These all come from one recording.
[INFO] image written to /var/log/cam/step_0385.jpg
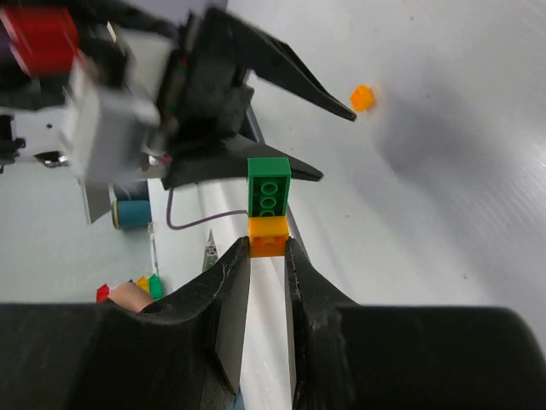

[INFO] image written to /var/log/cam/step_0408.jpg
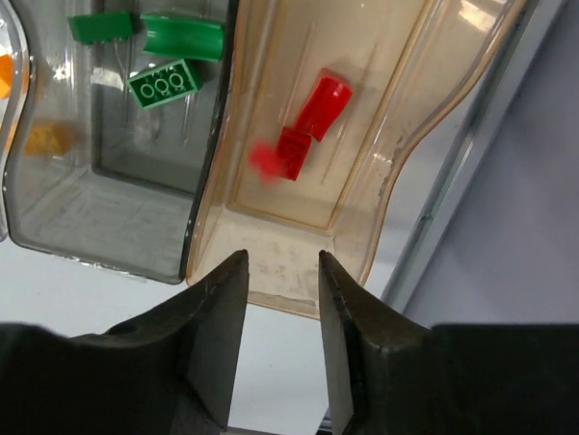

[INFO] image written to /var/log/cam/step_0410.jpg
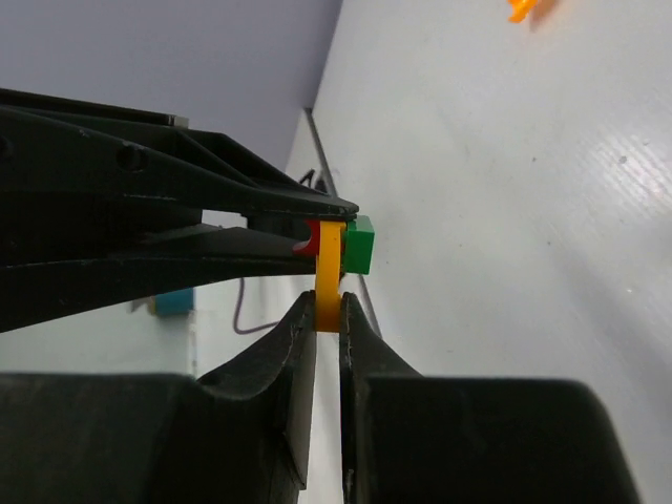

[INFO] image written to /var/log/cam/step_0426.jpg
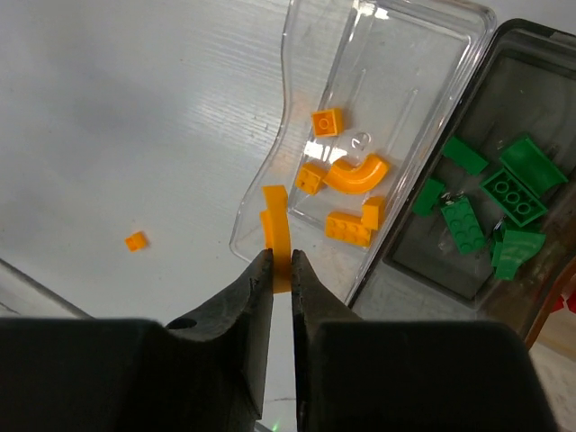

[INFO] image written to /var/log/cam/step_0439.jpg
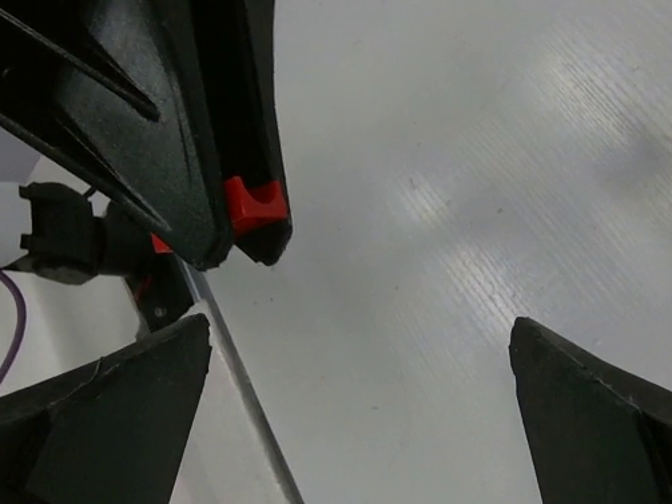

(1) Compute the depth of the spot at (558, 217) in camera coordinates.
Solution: Roughly 0.332 m.
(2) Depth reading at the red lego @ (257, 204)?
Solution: Roughly 0.127 m.
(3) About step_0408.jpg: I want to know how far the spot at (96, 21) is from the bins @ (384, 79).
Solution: Roughly 0.133 m.
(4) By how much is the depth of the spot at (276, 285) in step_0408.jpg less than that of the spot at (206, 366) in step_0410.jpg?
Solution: 2.290 m.
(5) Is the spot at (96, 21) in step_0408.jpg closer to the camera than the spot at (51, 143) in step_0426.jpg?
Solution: Yes.
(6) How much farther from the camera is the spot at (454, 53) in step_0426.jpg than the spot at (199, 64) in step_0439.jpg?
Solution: 0.055 m.
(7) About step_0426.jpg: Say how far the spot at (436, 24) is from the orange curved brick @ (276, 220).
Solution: Roughly 0.137 m.
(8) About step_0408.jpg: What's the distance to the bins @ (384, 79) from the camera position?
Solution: Roughly 0.183 m.
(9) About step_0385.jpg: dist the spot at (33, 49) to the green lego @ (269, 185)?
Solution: Roughly 0.153 m.
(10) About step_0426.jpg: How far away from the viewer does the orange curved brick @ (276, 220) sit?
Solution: Roughly 0.139 m.
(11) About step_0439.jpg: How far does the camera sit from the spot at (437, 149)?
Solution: Roughly 0.396 m.
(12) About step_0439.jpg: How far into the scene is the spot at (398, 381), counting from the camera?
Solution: Roughly 0.396 m.
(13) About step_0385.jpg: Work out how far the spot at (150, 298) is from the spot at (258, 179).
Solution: Roughly 1.213 m.
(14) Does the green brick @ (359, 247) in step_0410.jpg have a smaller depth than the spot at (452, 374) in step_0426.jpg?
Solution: No.
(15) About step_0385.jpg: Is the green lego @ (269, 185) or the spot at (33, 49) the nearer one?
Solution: The green lego @ (269, 185).
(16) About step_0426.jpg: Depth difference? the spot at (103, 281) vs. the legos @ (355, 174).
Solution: Roughly 0.200 m.
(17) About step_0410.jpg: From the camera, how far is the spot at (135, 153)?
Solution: Roughly 0.130 m.
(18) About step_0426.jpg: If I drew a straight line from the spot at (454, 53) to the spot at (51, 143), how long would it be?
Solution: Roughly 0.380 m.
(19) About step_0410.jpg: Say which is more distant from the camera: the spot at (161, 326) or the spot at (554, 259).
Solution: The spot at (161, 326).
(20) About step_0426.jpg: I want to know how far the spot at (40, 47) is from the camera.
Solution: Roughly 0.315 m.
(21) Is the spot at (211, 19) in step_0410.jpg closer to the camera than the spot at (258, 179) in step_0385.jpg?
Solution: No.
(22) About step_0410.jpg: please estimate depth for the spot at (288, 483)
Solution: Roughly 0.076 m.
